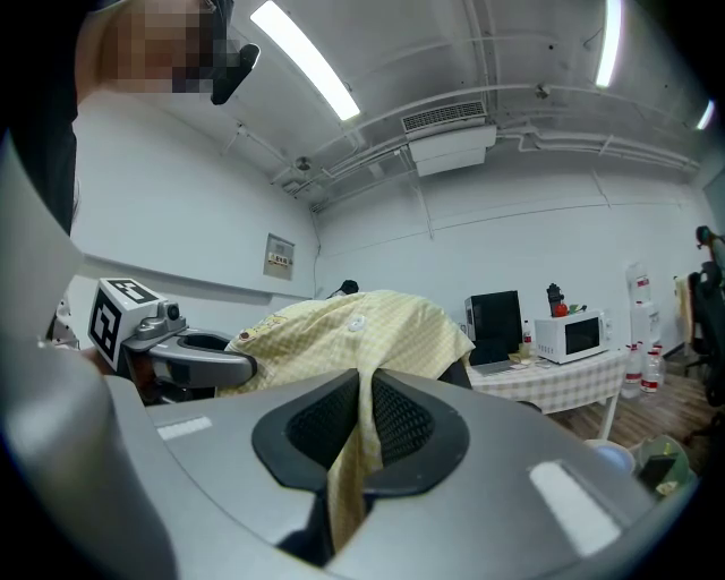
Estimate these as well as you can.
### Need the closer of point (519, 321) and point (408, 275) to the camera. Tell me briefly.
Looking at point (519, 321) and point (408, 275), what sits nearer the lens is point (519, 321).

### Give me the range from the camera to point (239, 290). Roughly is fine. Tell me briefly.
The distance between the lens and point (239, 290) is 1.7 meters.

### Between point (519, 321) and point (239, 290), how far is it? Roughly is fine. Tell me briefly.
A string stretched from point (239, 290) to point (519, 321) would measure 2.7 meters.

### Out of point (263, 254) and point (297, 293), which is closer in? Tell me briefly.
Point (263, 254) and point (297, 293) differ in depth, and the closer of them is point (263, 254).

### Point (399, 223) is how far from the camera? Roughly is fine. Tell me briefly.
The estimated depth of point (399, 223) from the camera is 2.2 meters.

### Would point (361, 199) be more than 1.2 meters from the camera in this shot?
Yes

